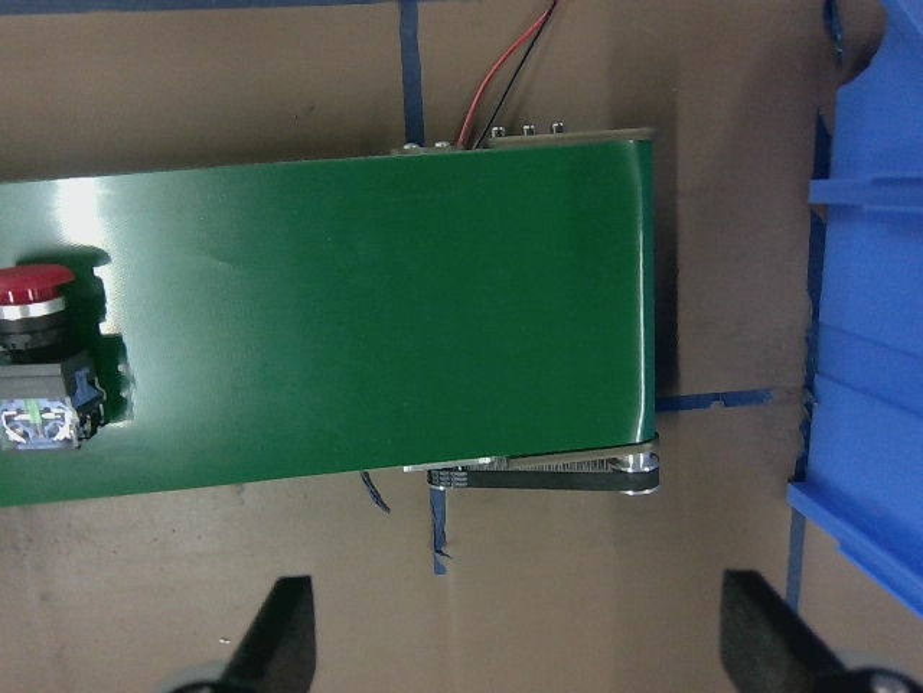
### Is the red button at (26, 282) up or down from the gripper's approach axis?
up

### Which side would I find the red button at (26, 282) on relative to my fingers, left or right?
left

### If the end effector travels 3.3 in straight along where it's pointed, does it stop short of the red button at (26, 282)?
yes

